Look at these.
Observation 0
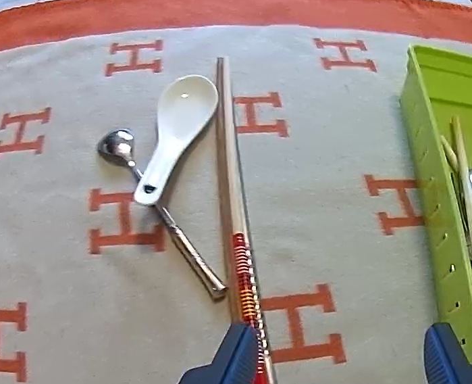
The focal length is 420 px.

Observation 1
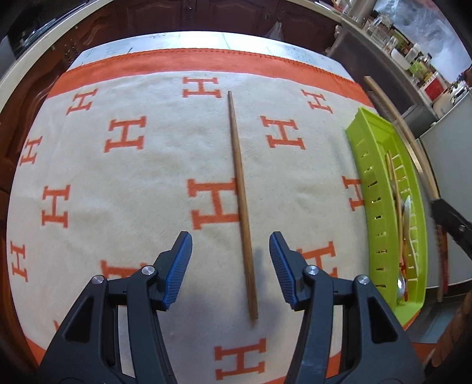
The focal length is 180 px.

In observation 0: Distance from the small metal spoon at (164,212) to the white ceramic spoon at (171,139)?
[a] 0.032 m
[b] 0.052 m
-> b
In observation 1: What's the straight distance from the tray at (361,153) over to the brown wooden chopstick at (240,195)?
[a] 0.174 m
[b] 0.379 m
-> a
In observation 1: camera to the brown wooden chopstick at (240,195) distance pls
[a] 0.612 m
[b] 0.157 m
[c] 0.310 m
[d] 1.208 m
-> b
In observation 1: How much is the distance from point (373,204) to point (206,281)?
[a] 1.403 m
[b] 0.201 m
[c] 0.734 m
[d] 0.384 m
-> b
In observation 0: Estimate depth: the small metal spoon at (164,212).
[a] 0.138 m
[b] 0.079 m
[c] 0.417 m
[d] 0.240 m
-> d
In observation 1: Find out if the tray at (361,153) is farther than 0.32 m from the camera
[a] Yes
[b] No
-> b
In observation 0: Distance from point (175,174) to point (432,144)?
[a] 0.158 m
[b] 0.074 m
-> a
